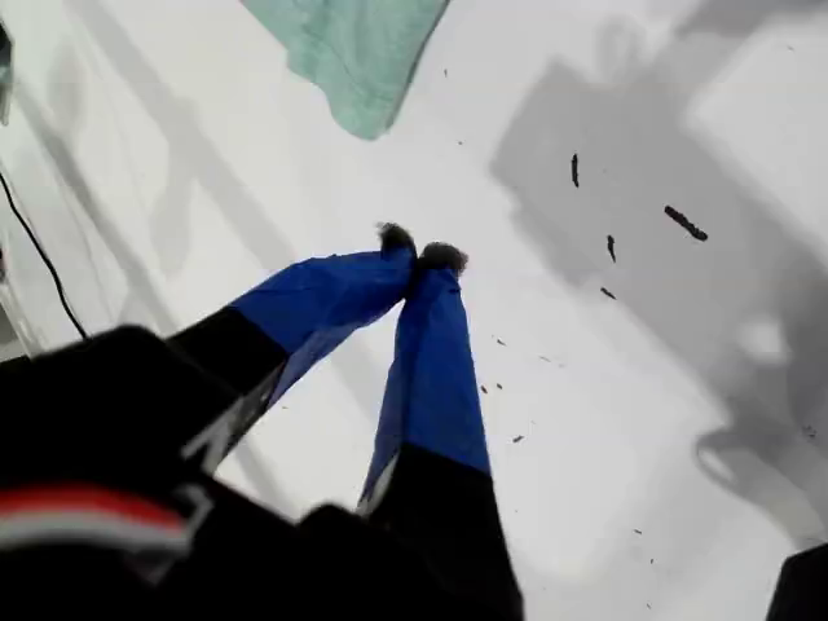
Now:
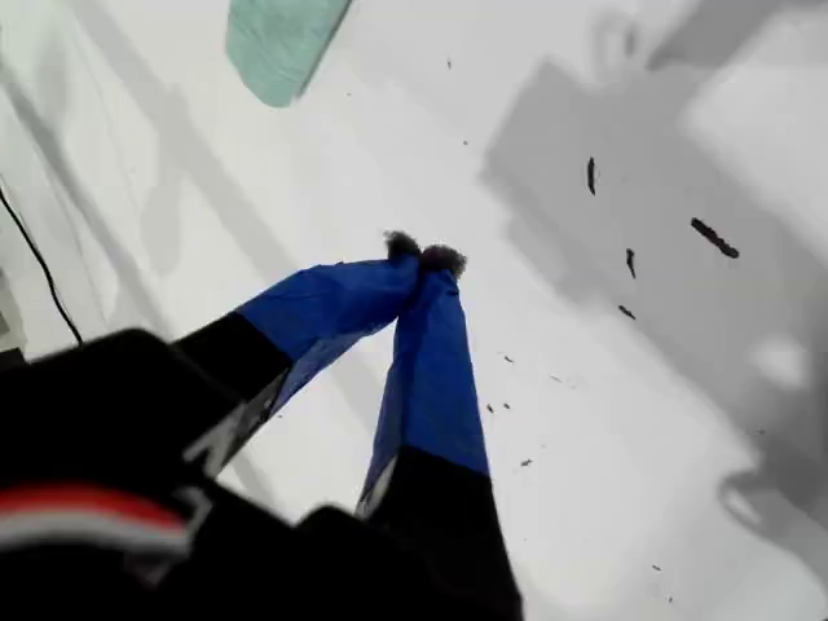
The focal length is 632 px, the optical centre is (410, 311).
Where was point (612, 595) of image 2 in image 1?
[600, 562]
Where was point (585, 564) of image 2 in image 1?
[574, 533]
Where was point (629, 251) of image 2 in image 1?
[609, 238]
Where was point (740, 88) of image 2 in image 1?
[704, 88]
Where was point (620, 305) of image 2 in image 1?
[602, 288]
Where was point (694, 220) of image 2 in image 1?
[667, 207]
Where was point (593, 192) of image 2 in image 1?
[576, 184]
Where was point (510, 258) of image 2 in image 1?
[502, 247]
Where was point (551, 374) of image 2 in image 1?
[541, 354]
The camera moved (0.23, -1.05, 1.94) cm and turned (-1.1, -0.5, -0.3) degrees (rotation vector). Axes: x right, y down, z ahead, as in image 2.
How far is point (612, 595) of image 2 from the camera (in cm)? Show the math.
Same point in image 1: (600, 562)
Lens distortion: small
Without the rotation = (600, 562) rotated by (1.1, 0.5, 0.3) degrees = (603, 550)
Disparity in y = 550 - 595 = -45 px
Pixels from centre = 550 - 311 = 239 px
Depth = (focal length * move down - pixels from centre * move ahead) / disparity = (632 * (-1.05) - 239 * 1.94) / (-45) = (-663.6 - 463.66) / (-45) = -1127.26 / (-45) = 25.1 cm
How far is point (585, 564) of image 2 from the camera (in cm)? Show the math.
Same point in image 1: (574, 533)
Lens distortion: small
Without the rotation = (574, 533) rotated by (1.1, 0.5, 0.3) degrees = (578, 521)
Disparity in y = 521 - 564 = -43 px
Pixels from centre = 521 - 311 = 210 px
Depth = (focal length * move down - pixels from centre * move ahead) / disparity = (632 * (-1.05) - 210 * 1.94) / (-43) = (-663.6 - 407.4) / (-43) = -1071 / (-43) = 24.9 cm
